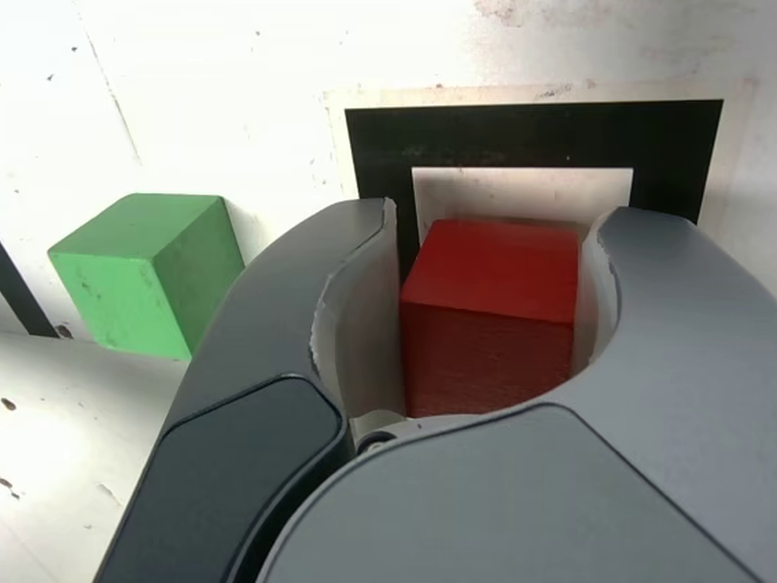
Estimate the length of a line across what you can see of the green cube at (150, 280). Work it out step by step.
Physical size ≈ 5.5 cm
Edge pixels: (84, 317), (232, 235)
Size in the image = √((232 - 84)² + (317 - 235)²) = 169 px
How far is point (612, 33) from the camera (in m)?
0.126
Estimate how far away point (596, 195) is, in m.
0.149
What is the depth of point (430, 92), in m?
0.145
